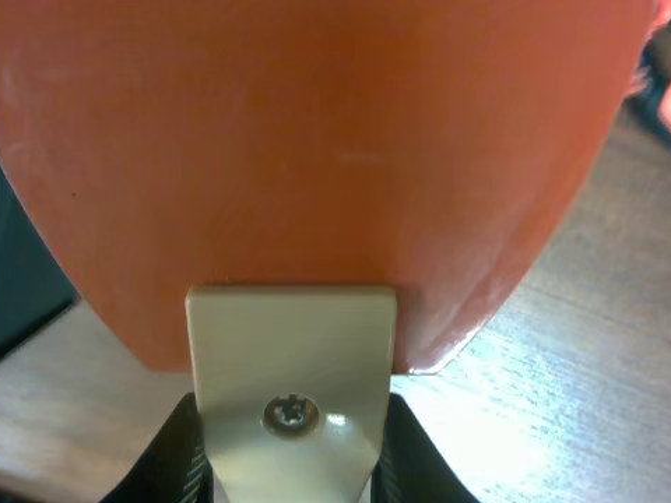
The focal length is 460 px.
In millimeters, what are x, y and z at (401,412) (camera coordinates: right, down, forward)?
(12, 29, 82)

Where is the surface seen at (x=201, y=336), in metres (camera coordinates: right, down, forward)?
(-0.023, 0.014, 0.075)

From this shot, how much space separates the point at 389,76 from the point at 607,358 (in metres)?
0.24

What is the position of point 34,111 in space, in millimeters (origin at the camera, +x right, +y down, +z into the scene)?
(-45, -21, 63)

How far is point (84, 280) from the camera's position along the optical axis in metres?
0.07

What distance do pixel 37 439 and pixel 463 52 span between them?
1.043 feet

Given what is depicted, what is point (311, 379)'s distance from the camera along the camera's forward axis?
0.08 m

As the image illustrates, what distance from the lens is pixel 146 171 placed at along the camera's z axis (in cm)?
6.7

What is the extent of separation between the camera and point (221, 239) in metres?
0.07

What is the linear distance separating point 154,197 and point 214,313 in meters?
0.02

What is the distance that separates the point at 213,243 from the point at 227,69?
0.088ft

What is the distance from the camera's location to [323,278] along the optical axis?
0.07m

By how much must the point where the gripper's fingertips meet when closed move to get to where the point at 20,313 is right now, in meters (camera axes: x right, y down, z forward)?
(-0.126, -0.008, 0.087)

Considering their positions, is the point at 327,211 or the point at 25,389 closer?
the point at 327,211

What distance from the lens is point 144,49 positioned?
0.06 metres

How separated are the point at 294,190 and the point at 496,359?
209 mm

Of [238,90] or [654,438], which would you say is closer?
[238,90]

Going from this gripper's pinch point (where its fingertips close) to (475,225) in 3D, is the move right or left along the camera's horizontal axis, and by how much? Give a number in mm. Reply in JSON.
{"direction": "right", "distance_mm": 31}

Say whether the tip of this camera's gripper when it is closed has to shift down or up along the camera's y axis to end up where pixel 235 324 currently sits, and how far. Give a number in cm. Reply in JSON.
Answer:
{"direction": "up", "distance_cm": 2.2}

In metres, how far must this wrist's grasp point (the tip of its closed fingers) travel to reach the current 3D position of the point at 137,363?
0.19

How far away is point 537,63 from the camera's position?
66mm

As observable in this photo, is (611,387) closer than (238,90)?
No

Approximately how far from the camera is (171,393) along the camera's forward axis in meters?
0.25

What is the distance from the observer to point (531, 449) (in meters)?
0.26
